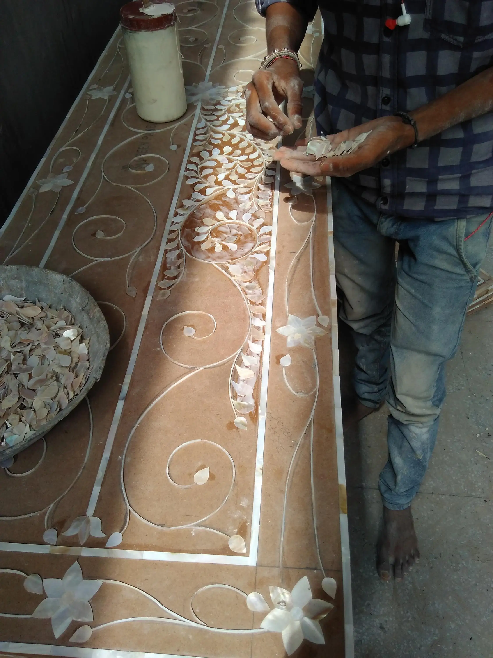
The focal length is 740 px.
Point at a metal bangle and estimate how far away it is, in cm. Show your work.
Location: (279, 54)
Endpoints: (262, 60), (297, 55)
Span in pixels = √((297 − 262)² + (60 − 55)²) = 35 px
Physical span ≈ 6.0 cm
Depth = focal length × physical span ÷ span in pixels = 740 × 6.0 ÷ 35 = 126.9 cm
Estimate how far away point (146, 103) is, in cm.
149.8
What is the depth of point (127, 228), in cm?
132.2
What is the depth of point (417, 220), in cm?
114.5
